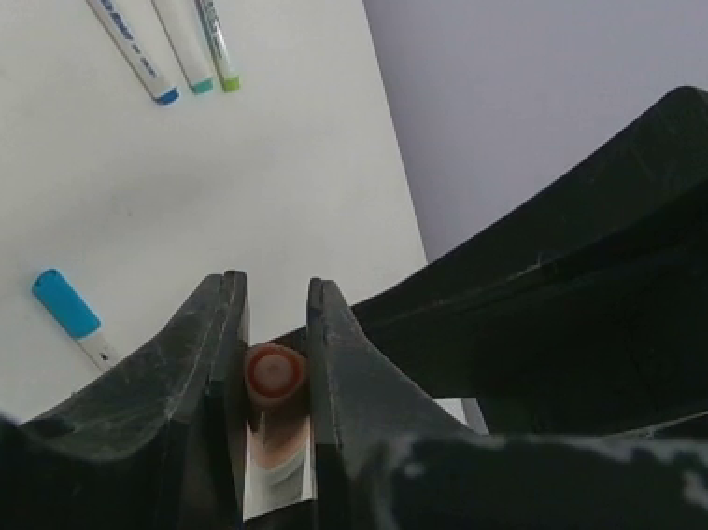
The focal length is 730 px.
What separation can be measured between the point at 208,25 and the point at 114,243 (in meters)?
0.15

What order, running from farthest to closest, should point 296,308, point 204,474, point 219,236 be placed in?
point 296,308 → point 219,236 → point 204,474

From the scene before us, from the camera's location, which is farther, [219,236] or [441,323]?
[219,236]

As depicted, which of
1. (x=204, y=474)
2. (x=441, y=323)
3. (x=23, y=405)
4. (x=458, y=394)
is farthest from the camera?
(x=23, y=405)

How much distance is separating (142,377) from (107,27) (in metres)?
0.29

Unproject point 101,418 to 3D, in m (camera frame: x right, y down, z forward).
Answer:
(-0.026, 0.016, 0.076)

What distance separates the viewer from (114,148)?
33.4cm

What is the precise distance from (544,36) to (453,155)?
0.469 ft

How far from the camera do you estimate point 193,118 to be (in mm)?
394

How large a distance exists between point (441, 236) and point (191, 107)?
421 mm

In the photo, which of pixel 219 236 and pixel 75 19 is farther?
pixel 219 236

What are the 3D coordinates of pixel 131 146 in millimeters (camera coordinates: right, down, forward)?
(-108, -58, 345)

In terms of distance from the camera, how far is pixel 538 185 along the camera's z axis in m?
0.72

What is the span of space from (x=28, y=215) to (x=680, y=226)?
236 mm

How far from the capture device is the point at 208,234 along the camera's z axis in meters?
0.40

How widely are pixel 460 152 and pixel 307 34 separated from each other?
245 mm

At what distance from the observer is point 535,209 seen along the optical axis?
163 mm

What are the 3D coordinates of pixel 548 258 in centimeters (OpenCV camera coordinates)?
(4.1, -0.2, 15.7)

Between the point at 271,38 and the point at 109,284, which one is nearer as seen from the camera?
the point at 109,284

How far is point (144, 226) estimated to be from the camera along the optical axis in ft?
1.14

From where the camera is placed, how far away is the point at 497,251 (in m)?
0.16

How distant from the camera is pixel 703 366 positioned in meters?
0.16

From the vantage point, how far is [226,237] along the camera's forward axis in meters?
0.41
